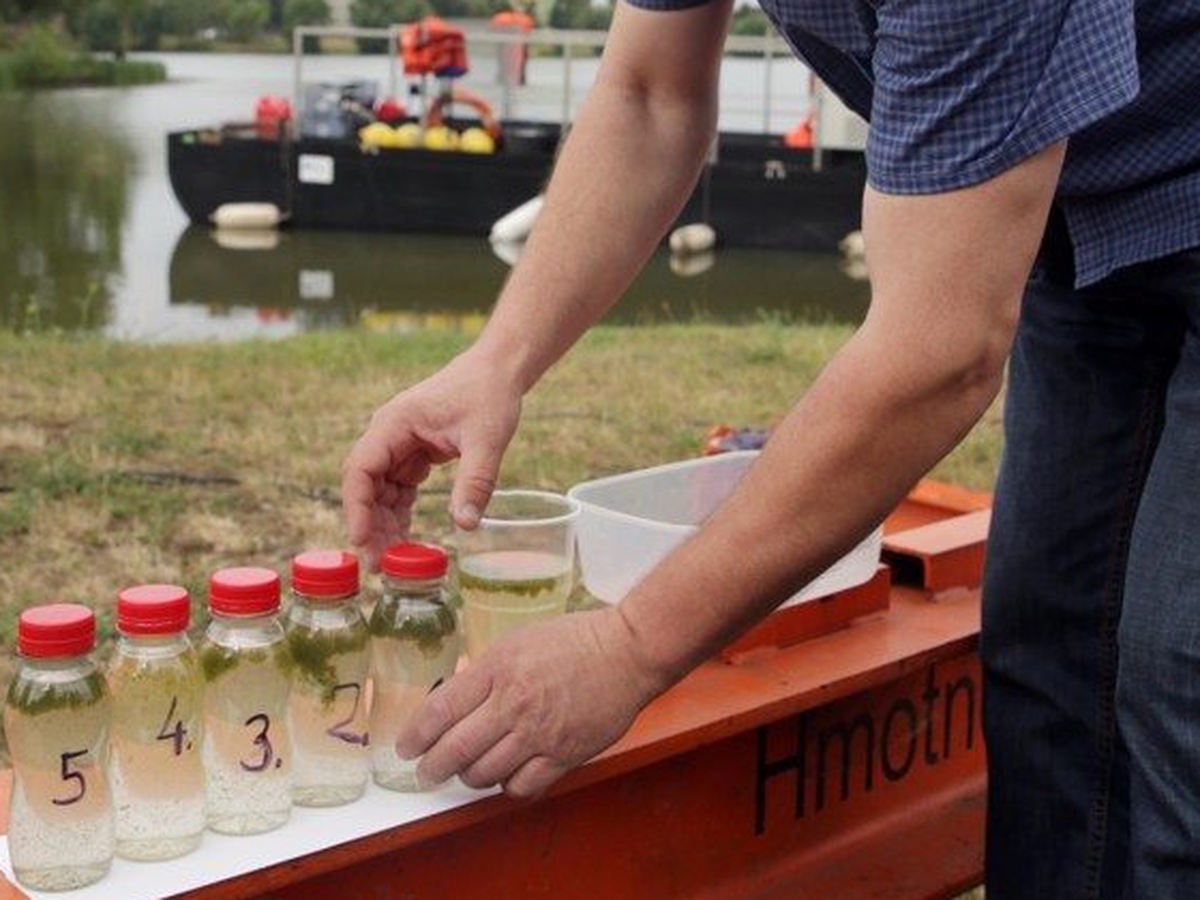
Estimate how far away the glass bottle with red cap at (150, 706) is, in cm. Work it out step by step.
Opposite edges: (149, 584), (164, 860)
Actual size ~ 22.9 cm
Size in the image = sqrt((164 - 149)**2 + (860 - 584)**2) = 276 px
Focal length ~ 1760 px
Distance from the camera = focal length * actual size / size in the image = 1760 * 22.9 / 276 = 146.0 cm
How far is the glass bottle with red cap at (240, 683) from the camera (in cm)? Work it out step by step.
Opposite edges: (240, 567), (250, 835)
Actual size ~ 23.1 cm
Size in the image = sqrt((250 - 240)**2 + (835 - 567)**2) = 268 px
Distance from the camera = focal length * actual size / size in the image = 1760 * 23.1 / 268 = 151.7 cm
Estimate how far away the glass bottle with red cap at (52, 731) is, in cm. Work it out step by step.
Opposite edges: (54, 603), (63, 892)
Actual size ~ 22.5 cm
Size in the image = sqrt((63 - 54)**2 + (892 - 603)**2) = 289 px
Distance from the camera = focal length * actual size / size in the image = 1760 * 22.5 / 289 = 137.0 cm
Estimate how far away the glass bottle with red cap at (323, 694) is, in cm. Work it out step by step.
Opposite edges: (324, 550), (334, 806)
Actual size ~ 23.2 cm
Size in the image = sqrt((334 - 324)**2 + (806 - 550)**2) = 256 px
Distance from the camera = focal length * actual size / size in the image = 1760 * 23.2 / 256 = 159.5 cm
